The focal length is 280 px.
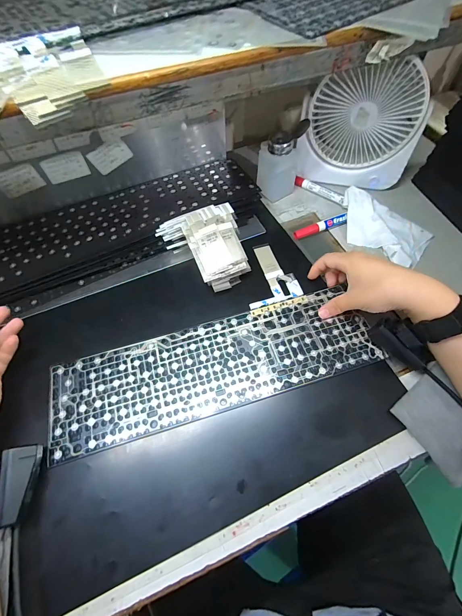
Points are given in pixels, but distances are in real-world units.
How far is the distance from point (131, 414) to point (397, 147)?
1.879 feet

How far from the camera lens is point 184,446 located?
0.32 m

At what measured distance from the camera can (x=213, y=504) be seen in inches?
11.52

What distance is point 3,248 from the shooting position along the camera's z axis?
44.0cm

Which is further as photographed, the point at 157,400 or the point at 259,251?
the point at 259,251

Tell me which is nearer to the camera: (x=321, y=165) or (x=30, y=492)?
(x=30, y=492)

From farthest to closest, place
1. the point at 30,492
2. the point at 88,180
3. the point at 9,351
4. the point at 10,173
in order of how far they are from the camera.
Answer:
1. the point at 88,180
2. the point at 10,173
3. the point at 9,351
4. the point at 30,492

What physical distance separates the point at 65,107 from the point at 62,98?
1.0cm

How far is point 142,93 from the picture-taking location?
10.29 inches

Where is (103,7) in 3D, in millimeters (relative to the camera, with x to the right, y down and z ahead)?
(-140, -328, 309)

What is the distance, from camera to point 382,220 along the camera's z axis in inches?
18.89

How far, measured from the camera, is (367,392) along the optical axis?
0.35 m

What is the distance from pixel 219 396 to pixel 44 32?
0.42 metres

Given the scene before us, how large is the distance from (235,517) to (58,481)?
0.647ft

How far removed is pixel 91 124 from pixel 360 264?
32.9 cm

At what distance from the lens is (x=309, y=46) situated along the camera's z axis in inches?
10.59

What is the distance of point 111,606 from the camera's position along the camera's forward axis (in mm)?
261

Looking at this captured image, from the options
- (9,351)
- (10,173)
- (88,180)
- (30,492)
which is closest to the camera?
(30,492)

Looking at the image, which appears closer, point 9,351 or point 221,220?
point 9,351

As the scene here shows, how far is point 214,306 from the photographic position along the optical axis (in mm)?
414

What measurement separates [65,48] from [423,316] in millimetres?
450

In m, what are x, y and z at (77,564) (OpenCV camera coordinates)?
(-0.151, 0.252, 0.278)

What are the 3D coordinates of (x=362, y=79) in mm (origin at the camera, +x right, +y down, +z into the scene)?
(188, -327, 404)
